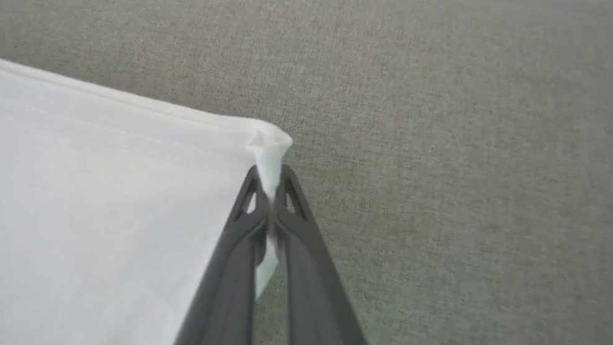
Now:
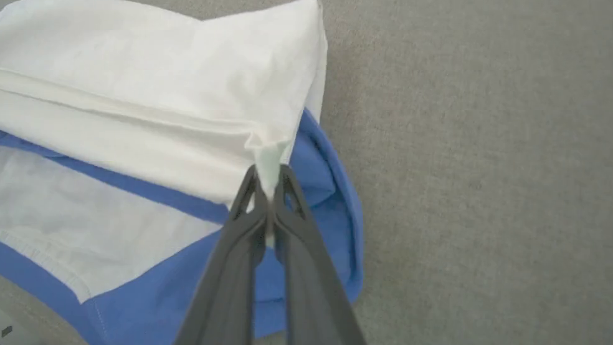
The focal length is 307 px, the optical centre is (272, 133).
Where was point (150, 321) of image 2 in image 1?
out of view
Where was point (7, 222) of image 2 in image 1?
out of view
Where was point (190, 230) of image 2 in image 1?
out of view
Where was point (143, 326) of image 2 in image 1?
out of view
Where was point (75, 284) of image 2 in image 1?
out of view
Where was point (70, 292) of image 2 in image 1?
out of view
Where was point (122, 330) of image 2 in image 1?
out of view
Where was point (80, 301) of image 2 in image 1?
out of view
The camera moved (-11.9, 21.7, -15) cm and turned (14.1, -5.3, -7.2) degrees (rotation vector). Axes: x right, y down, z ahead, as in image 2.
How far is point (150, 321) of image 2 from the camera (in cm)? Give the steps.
Match in image 1: out of view, so can't triangulate
Depth ≈ 16.2 cm
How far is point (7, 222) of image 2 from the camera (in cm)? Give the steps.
Match in image 1: out of view, so can't triangulate
Depth ≈ 19.8 cm
